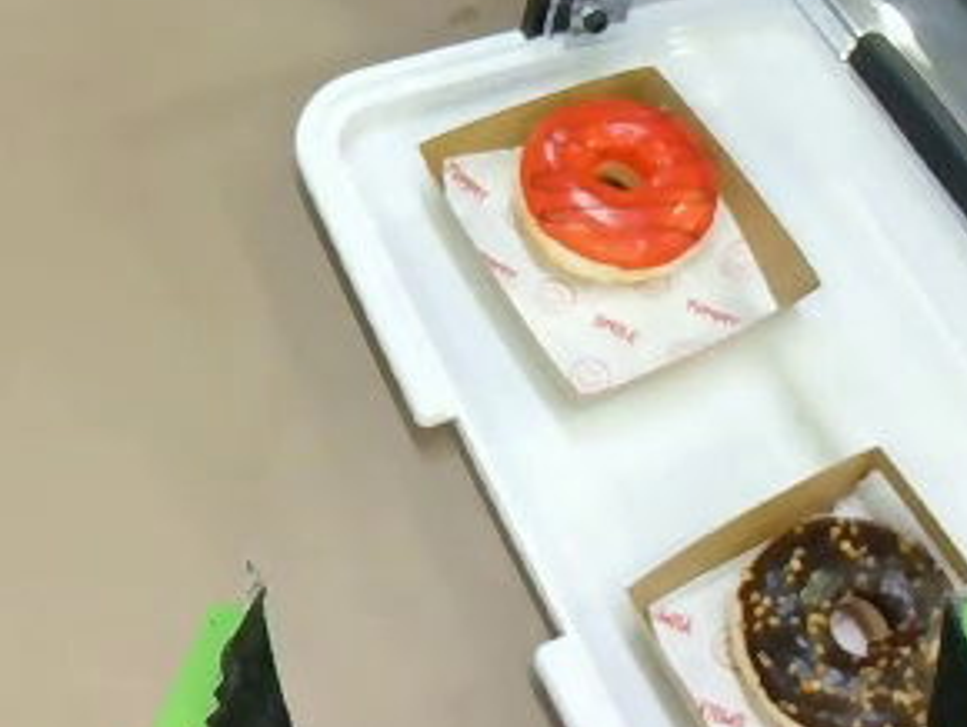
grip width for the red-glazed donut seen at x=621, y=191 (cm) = 8.7
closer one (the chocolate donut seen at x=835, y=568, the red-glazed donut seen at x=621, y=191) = chocolate donut
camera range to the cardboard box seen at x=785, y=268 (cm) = 53.4
